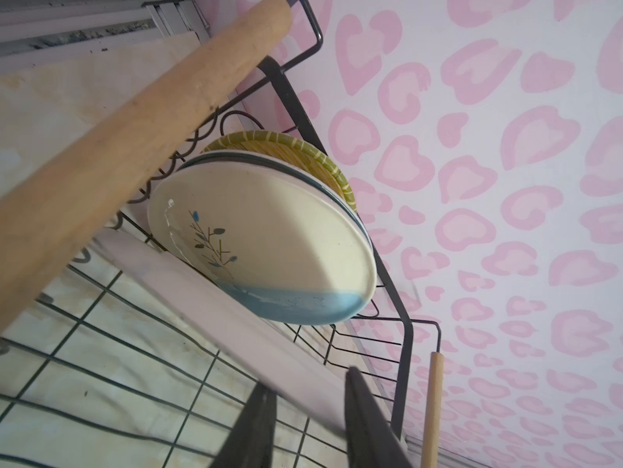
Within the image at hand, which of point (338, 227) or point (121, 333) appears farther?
point (121, 333)

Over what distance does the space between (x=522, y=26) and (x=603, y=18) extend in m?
0.052

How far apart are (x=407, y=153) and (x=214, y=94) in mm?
287

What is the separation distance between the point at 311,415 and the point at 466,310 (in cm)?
45.5

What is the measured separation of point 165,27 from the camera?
302mm

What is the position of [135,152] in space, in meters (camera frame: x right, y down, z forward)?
(-0.052, -0.022, 0.076)

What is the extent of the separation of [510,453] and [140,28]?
1063 mm

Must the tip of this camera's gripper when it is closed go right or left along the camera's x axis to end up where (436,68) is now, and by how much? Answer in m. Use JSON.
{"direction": "right", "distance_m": 0.131}

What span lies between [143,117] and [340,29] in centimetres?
28.3

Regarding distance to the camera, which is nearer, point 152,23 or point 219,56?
point 219,56

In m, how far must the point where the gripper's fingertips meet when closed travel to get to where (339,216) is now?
0.117

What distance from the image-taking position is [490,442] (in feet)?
2.193

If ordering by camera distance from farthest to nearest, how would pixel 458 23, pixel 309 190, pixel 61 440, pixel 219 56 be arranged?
pixel 458 23 → pixel 61 440 → pixel 309 190 → pixel 219 56

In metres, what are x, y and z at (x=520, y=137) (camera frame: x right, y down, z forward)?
(0.218, -0.095, 0.277)

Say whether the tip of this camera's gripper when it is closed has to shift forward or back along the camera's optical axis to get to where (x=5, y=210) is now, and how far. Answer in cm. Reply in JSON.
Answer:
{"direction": "back", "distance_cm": 3.7}

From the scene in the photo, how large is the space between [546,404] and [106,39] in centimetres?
84.8

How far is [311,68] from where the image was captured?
1.054 feet

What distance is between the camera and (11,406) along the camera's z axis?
18.0 cm

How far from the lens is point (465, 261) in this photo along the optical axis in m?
0.394

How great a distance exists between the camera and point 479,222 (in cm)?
35.0

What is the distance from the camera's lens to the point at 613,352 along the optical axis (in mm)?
384

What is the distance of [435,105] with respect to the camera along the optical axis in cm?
29.2

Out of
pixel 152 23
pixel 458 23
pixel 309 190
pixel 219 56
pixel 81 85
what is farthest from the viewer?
pixel 152 23

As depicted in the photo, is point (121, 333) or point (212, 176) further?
point (121, 333)

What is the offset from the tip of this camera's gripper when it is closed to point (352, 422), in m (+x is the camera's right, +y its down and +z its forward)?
(0.014, 0.000, -0.019)

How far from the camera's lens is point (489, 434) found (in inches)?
25.63

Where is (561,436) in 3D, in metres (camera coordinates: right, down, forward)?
(0.511, 0.385, 0.542)
